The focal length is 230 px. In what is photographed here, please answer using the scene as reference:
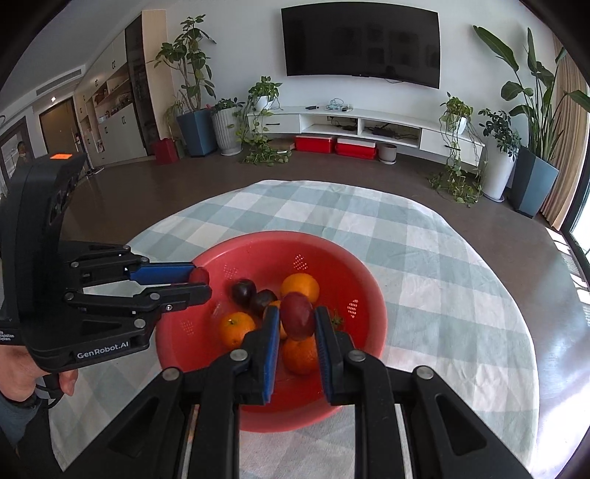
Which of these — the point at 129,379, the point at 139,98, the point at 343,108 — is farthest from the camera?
the point at 139,98

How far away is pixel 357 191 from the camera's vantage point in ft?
1.367

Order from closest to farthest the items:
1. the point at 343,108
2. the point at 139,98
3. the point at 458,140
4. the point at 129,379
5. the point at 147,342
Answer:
the point at 147,342 < the point at 129,379 < the point at 458,140 < the point at 343,108 < the point at 139,98

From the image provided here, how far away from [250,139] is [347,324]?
6.971ft

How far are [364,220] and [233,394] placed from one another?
33.0 cm

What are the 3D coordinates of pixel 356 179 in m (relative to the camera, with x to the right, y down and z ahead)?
(0.435, -0.543, 1.512)

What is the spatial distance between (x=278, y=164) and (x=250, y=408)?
1896 mm

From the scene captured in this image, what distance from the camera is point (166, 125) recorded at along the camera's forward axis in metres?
2.223

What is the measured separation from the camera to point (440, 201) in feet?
4.205

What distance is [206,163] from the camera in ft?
6.700

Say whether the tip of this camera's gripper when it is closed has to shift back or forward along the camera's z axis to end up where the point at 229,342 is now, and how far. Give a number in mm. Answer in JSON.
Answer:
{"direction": "forward", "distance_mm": 59}

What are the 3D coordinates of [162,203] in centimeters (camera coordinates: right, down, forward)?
(-107.0, -41.7, 154.9)

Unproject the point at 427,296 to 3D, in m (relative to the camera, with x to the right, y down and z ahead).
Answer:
(0.158, 0.048, 0.236)

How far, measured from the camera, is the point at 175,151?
2230 millimetres

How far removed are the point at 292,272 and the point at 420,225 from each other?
23.6 cm

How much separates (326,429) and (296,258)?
17.6 cm

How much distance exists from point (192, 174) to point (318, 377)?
2173 mm

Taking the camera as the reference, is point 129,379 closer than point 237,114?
Yes

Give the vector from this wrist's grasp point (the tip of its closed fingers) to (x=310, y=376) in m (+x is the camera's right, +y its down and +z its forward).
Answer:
(0.011, 0.066, 0.045)

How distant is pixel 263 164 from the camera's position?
1.826 metres

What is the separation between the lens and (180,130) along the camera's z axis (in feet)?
7.250

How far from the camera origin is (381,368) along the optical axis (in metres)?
0.071

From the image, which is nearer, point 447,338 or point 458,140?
point 447,338

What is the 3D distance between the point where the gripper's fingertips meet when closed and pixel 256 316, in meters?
0.107

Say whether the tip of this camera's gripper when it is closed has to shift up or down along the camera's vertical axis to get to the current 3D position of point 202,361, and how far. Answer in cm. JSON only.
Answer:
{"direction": "down", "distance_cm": 5.9}

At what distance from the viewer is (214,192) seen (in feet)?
5.060

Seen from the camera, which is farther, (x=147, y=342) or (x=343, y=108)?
(x=343, y=108)
